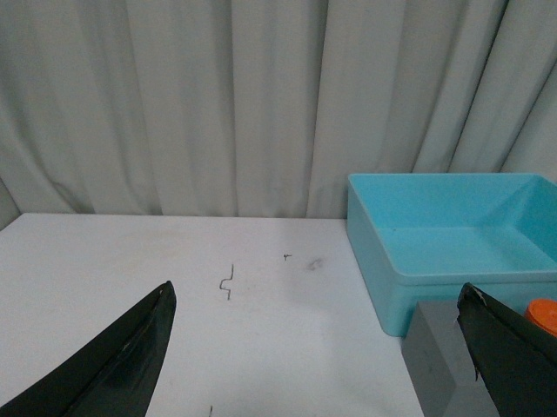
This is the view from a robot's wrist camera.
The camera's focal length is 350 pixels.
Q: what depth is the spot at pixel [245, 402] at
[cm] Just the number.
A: 32.6
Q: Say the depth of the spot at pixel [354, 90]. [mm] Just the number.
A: 466
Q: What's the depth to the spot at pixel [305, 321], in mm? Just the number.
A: 414
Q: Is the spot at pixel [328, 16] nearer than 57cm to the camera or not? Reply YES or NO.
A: YES
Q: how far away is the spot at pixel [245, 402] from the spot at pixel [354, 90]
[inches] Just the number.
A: 15.6
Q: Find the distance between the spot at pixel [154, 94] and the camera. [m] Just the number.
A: 0.469
